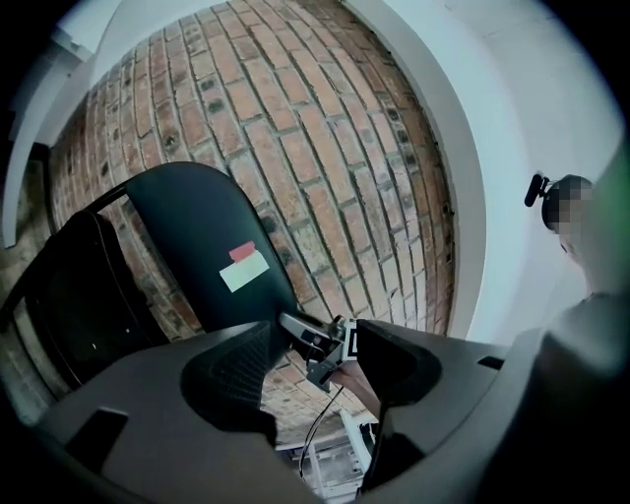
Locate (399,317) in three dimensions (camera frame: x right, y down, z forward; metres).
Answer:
(0.296, 0.236, 0.446)

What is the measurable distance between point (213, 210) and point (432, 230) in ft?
1.861

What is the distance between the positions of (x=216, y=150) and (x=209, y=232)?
170 millimetres

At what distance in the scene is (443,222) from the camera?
15.68 inches

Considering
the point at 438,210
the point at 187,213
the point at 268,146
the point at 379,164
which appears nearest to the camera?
the point at 187,213

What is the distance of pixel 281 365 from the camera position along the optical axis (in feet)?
1.253

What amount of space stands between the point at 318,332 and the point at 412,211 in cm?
38.3

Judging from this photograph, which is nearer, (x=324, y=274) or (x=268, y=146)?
(x=268, y=146)

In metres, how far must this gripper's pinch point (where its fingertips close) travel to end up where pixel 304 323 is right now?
0.160

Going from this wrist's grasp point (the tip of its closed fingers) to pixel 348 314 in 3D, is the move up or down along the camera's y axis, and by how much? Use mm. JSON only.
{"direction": "down", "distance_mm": 128}

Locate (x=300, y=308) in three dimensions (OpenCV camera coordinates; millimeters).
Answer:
(-30, 146, 349)

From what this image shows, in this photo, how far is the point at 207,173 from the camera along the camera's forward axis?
0.678 ft

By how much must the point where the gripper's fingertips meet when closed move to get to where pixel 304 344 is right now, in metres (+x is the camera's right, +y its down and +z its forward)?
(-0.023, 0.120, 0.134)

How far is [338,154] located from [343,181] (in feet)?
0.201

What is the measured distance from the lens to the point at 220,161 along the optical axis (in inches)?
9.36

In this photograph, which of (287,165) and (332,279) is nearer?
(287,165)

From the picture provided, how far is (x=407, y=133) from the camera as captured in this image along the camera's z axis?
11.96 inches

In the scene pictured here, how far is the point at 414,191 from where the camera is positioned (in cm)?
34.7

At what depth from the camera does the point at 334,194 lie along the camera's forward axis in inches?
11.94

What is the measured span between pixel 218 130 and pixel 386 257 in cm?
48.7

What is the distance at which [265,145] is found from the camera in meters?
0.250

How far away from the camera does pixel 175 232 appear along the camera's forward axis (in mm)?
190

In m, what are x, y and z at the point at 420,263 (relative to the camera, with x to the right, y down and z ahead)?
(0.339, 0.045, 0.410)

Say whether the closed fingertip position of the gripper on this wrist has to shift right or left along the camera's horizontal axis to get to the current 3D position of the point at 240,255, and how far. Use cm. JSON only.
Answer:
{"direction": "left", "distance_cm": 13.0}

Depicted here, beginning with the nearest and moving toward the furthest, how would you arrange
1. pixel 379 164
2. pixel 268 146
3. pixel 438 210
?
pixel 268 146 < pixel 379 164 < pixel 438 210

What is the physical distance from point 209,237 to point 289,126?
263 millimetres

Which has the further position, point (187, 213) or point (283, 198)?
point (283, 198)
